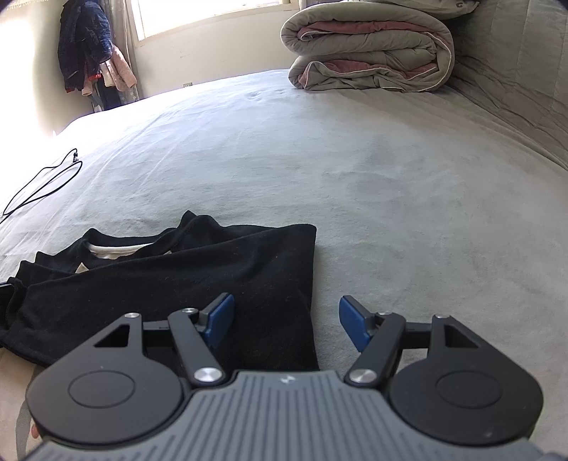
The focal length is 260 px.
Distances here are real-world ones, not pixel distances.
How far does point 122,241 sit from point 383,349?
284 millimetres

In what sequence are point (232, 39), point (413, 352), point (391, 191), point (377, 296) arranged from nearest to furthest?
point (413, 352)
point (377, 296)
point (391, 191)
point (232, 39)

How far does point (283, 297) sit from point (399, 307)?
3.25 inches

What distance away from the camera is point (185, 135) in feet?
1.622

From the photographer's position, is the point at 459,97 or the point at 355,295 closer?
the point at 355,295

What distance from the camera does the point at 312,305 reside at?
18.1 cm

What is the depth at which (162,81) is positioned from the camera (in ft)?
6.217

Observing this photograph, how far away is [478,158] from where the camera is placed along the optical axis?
0.969 feet

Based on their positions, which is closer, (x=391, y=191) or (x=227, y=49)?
(x=391, y=191)

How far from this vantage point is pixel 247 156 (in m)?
0.365

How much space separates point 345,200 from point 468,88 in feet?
2.108

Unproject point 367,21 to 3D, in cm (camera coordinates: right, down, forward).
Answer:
(22.0, -58.0, 51.3)

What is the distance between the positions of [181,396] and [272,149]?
1.190 feet

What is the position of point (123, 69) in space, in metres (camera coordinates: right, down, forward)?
(-1.410, -1.438, 1.620)

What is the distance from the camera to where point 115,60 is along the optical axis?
5.011 feet

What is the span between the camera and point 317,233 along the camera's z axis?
0.232 metres

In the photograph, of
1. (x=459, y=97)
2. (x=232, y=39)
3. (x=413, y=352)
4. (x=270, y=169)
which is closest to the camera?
(x=413, y=352)

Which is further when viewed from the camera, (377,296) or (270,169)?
(270,169)

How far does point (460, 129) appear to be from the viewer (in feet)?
1.221

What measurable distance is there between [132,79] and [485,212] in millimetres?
2531

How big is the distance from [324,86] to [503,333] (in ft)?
2.288

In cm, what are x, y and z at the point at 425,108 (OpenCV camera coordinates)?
(30.1, -27.4, 46.5)

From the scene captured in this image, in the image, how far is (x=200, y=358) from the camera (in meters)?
0.065
